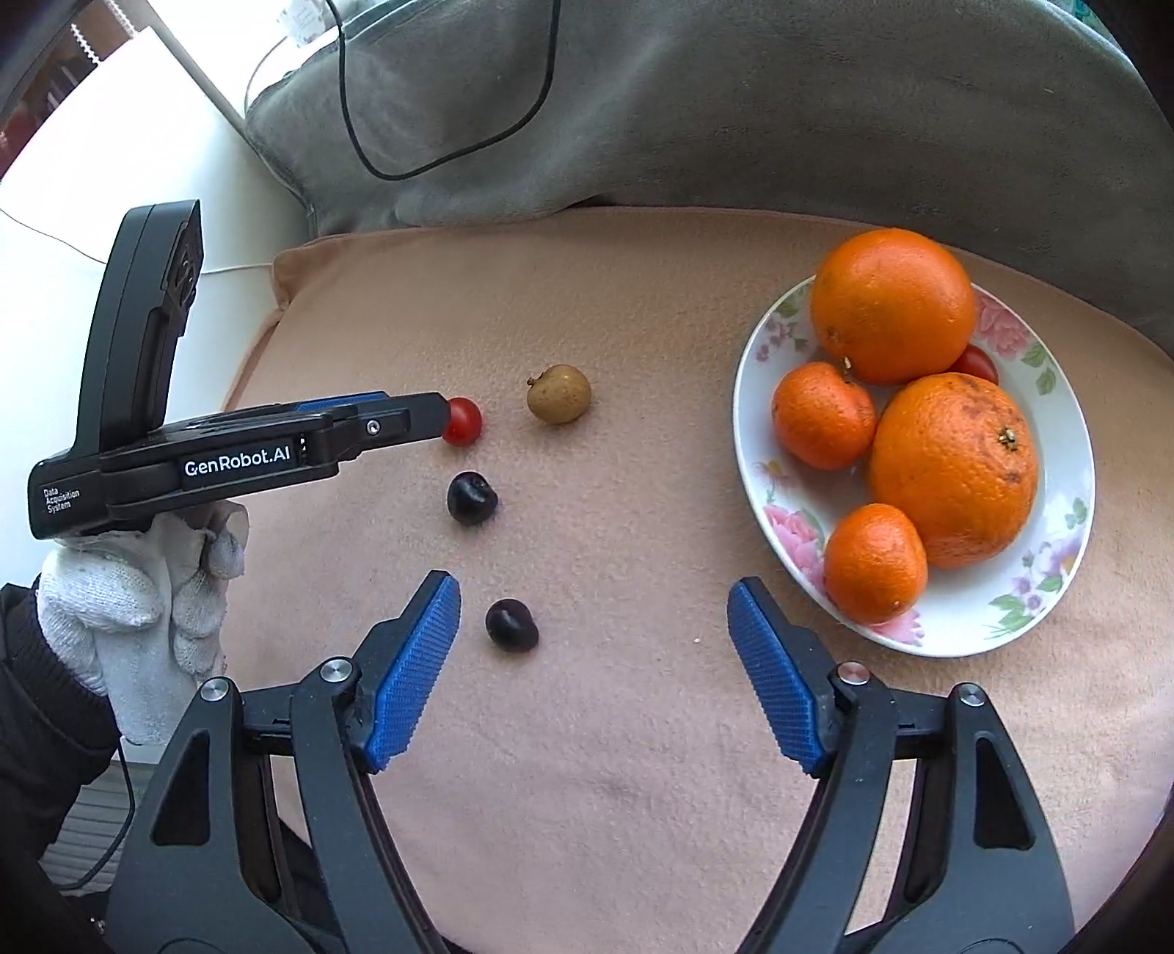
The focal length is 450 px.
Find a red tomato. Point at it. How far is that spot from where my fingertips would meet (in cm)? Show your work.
Where the fingertips would meet: pixel (593, 587), depth ≈ 12.9 cm
Red tomato: pixel (462, 428), depth ≈ 22.0 cm
Forward = object depth - fingertip depth = 22.0 - 12.9 = 9.1 cm
Right of the fingertips ≈ -6.5 cm
Down from the fingertips ≈ -5.4 cm
Distance = sqrt(forward^2 + right^2 + down^2) = sqrt(9.1^2 + (-6.5)^2 + (-5.4)^2) = 12.4 cm
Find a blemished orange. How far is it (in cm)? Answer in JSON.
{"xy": [894, 310], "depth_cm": 12.1}
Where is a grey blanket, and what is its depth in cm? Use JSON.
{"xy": [853, 130], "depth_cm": 13.9}
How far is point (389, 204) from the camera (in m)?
0.32
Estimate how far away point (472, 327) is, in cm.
26.5
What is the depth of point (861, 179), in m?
0.17
